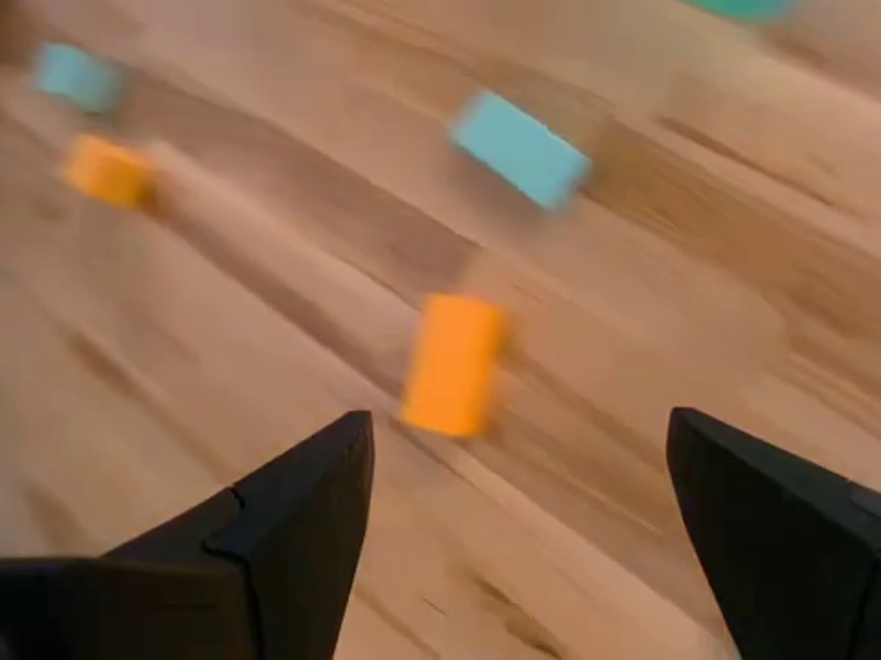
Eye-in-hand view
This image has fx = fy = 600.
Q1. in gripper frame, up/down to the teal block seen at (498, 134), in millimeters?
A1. up 44 millimeters

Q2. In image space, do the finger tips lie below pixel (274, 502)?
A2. no

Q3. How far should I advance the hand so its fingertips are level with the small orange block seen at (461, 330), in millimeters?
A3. 153 millimeters

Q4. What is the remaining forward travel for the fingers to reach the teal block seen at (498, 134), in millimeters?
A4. 201 millimeters

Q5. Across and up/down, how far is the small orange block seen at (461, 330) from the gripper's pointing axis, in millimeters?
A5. left 15 millimeters and down 38 millimeters

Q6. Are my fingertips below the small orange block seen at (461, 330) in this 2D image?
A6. yes

